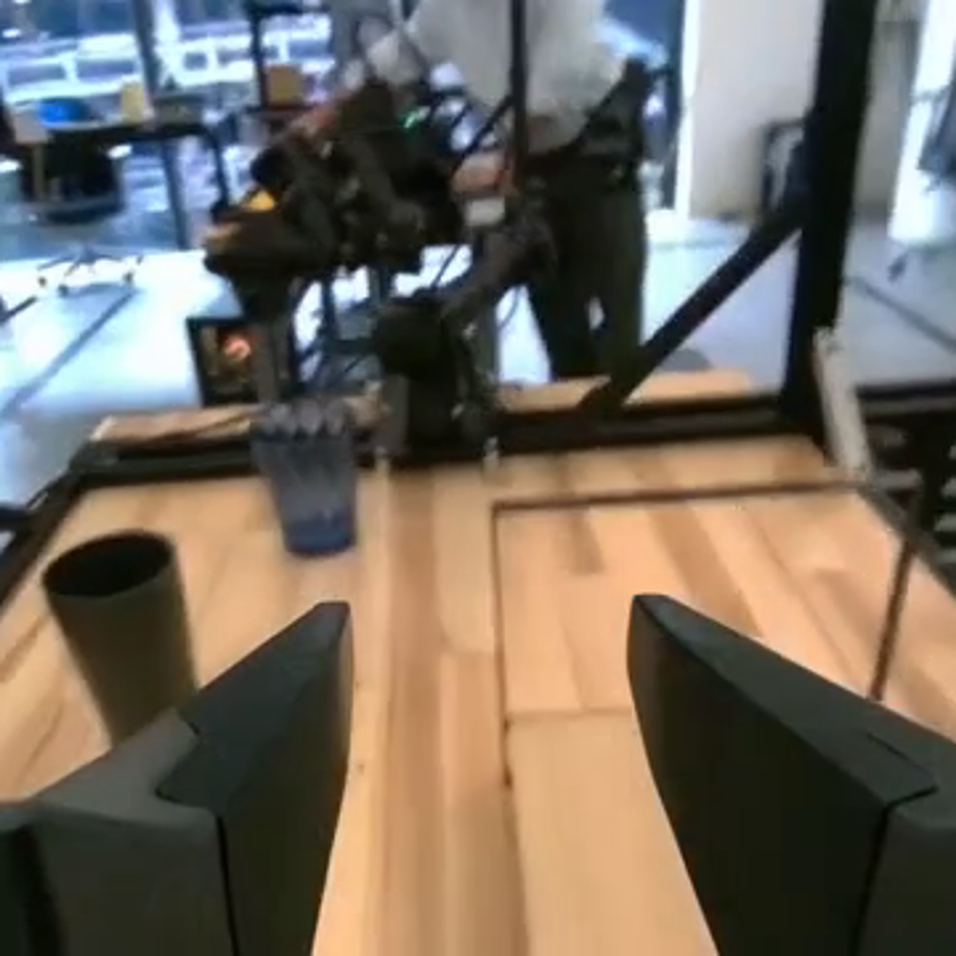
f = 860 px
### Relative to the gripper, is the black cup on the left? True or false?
true

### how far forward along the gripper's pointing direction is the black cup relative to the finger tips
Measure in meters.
About 0.322 meters, forward only.

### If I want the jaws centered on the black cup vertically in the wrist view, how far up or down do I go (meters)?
Looks like 0.210 meters down.

